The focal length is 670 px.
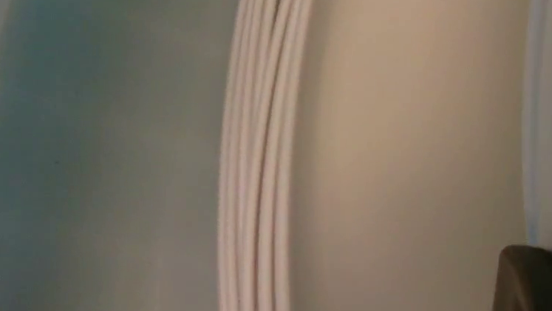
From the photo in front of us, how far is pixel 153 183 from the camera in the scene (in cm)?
23.0

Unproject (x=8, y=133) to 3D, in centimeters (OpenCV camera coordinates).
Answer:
(-8.3, -0.7, 21.2)

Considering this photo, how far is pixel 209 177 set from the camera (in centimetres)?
24.0

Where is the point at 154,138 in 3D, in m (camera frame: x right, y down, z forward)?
(-0.042, -0.006, 0.233)

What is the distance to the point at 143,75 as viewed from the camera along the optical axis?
0.234 m

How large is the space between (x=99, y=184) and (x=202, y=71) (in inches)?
2.17

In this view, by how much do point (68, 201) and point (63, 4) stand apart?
66 mm

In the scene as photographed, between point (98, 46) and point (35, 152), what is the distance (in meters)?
0.042

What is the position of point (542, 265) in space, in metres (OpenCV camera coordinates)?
(0.042, 0.017, 0.105)

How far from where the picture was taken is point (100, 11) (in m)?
0.231

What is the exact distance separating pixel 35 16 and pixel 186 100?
56 millimetres

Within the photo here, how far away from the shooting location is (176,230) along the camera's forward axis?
0.759ft

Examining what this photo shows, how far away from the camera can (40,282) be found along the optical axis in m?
0.210

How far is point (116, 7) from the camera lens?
0.766 feet

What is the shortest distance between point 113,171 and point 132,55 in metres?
0.041

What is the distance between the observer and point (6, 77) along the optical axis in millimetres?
214

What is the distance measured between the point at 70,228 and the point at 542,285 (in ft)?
0.514

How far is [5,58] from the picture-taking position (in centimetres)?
21.4
